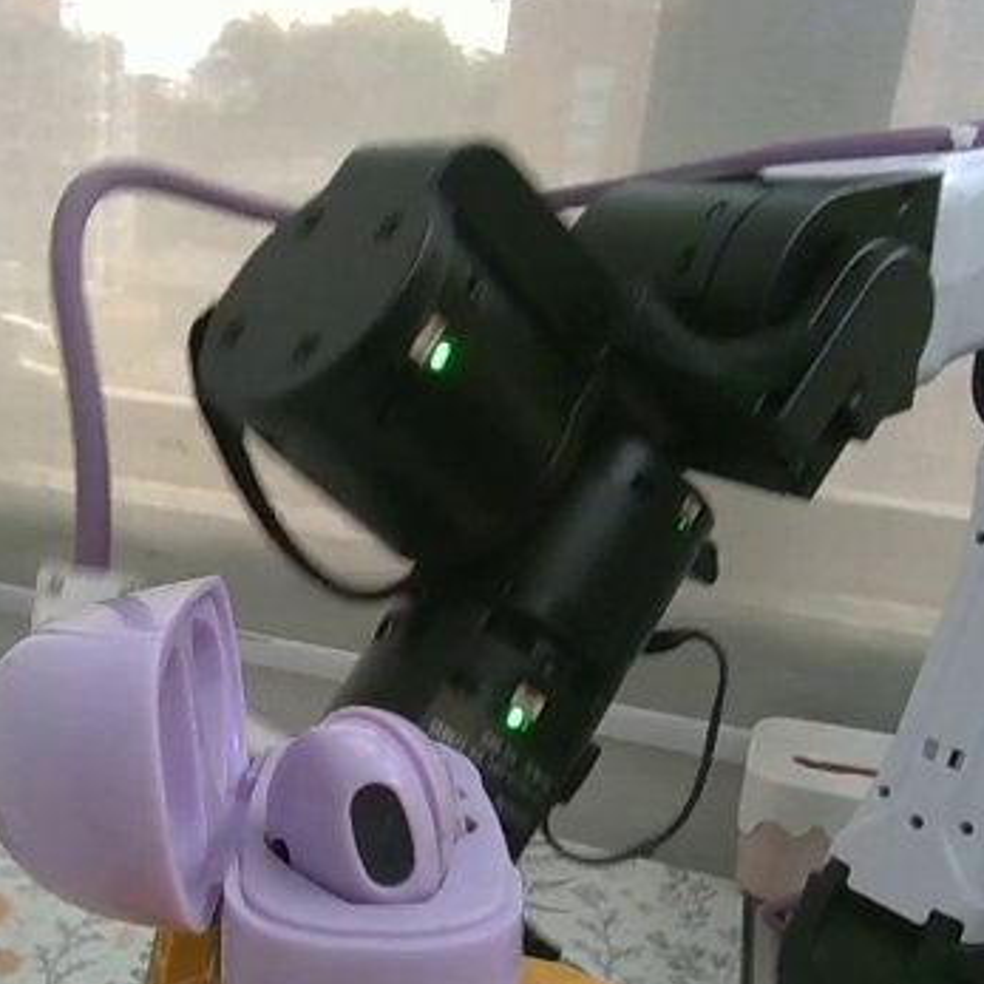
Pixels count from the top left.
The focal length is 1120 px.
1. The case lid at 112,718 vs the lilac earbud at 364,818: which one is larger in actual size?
case lid
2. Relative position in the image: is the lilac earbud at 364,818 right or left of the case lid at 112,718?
right
